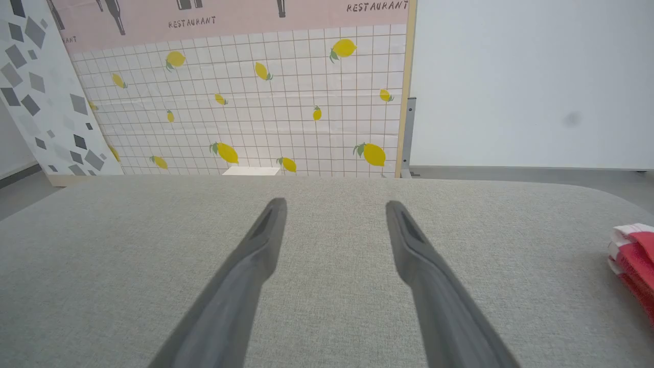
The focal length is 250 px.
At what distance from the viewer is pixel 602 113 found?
87.7 cm

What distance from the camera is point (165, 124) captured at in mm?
1026

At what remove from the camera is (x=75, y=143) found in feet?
3.782

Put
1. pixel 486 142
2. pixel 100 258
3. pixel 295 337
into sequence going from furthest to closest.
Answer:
1. pixel 486 142
2. pixel 100 258
3. pixel 295 337

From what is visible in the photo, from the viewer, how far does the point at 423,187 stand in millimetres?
399

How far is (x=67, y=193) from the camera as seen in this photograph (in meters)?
0.479

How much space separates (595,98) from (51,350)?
143.8 centimetres

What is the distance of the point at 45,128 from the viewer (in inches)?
44.68

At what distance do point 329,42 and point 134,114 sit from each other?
85.4 cm

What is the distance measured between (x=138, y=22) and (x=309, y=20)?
1.989 ft

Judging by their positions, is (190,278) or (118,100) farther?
(118,100)

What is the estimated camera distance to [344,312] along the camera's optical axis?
21.5 centimetres

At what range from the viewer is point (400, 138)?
88.6cm

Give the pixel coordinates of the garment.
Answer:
(633, 255)

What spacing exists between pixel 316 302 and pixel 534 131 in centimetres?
113.0

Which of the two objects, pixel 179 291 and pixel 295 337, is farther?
pixel 179 291

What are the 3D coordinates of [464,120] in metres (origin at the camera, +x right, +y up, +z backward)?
(0.540, 0.245, -0.978)

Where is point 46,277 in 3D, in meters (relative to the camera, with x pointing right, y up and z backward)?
(-0.317, -0.107, -0.270)
